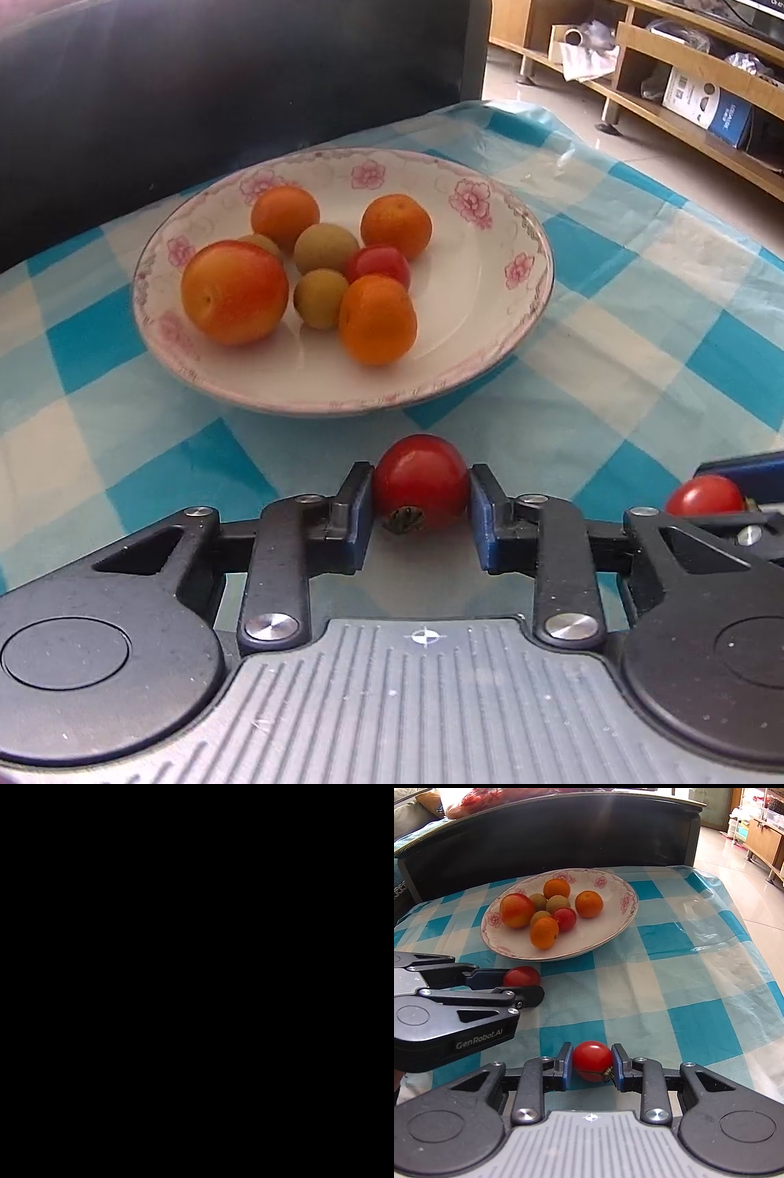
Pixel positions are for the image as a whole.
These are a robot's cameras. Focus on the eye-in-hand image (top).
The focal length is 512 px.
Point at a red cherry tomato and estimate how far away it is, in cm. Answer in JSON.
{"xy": [421, 481], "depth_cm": 13.6}
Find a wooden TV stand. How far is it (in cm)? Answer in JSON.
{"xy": [767, 91], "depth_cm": 70.3}
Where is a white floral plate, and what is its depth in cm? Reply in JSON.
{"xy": [475, 281], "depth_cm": 22.3}
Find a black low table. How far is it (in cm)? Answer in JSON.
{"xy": [154, 71], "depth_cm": 22.7}
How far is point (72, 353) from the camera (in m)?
0.194
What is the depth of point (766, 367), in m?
0.206
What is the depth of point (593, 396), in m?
0.194
